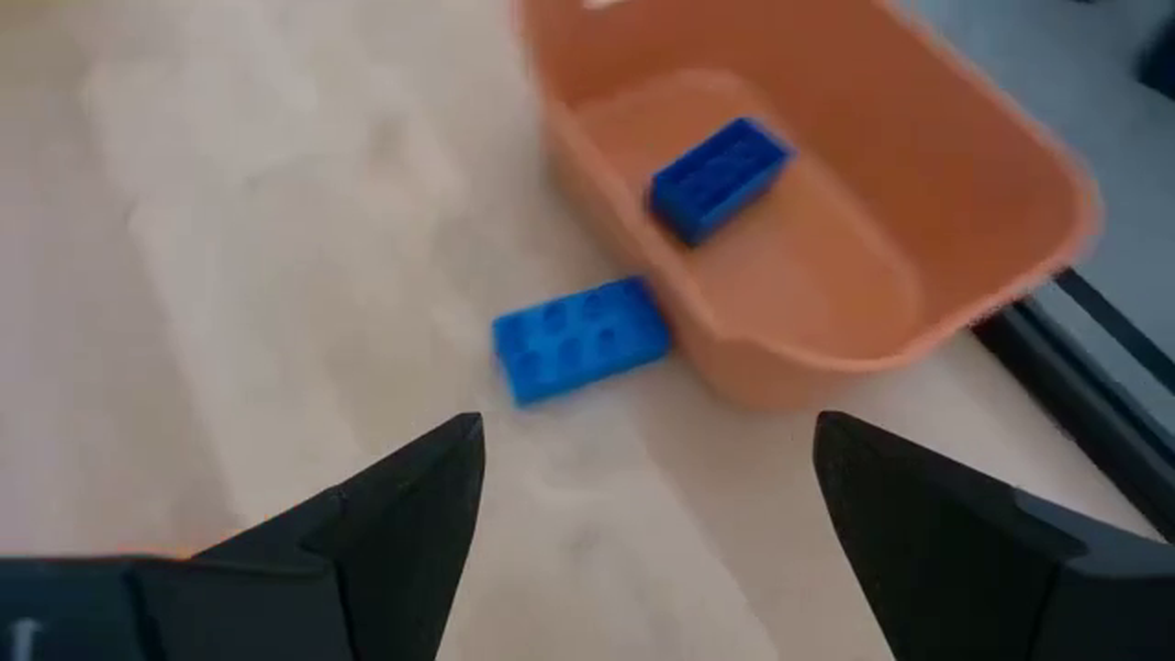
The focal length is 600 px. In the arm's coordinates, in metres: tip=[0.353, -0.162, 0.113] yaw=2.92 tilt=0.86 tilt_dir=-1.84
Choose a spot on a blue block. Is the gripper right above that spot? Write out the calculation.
Blue block: at (573, 340)
Going straight down, the gripper lands at: (601, 543)
Offset right in the image ≈ -0.012 m
Offset up in the image ≈ 0.070 m
Image right, in the arm's axes = (cos(yaw), sin(yaw)) = (cos(2.92), sin(2.92)) = (-0.976, 0.220)
Image up, in the arm's axes = (-sin(yaw), cos(yaw)) = (-0.220, -0.976)
Move = offset right * image right + offset up * image up = -0.012 * (-0.976, 0.220) + 0.070 * (-0.220, -0.976) = (-0.004, -0.071) m
Goal = tip + move = (0.353, -0.162) + (-0.004, -0.071) = (0.349, -0.233) m
Distance to move = sqrt((-0.004)^2 + (-0.071)^2) = 0.071 m
Lined up (within 0.02 m)? 0.071 >= 0.02, so no
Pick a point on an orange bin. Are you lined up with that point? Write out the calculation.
Orange bin: at (928, 208)
Going straight down, the gripper lands at: (601, 543)
Offset right in the image ≈ 0.141 m
Offset up in the image ≈ 0.135 m
Image right, in the arm's axes = (cos(yaw), sin(yaw)) = (cos(2.92), sin(2.92)) = (-0.976, 0.220)
Image up, in the arm's axes = (-sin(yaw), cos(yaw)) = (-0.220, -0.976)
Move = offset right * image right + offset up * image up = 0.141 * (-0.976, 0.220) + 0.135 * (-0.220, -0.976) = (-0.167, -0.101) m
Goal = tip + move = (0.353, -0.162) + (-0.167, -0.101) = (0.186, -0.263) m
Distance to move = sqrt((-0.167)^2 + (-0.101)^2) = 0.195 m
Lined up (within 0.02 m)? 0.195 >= 0.02, so no
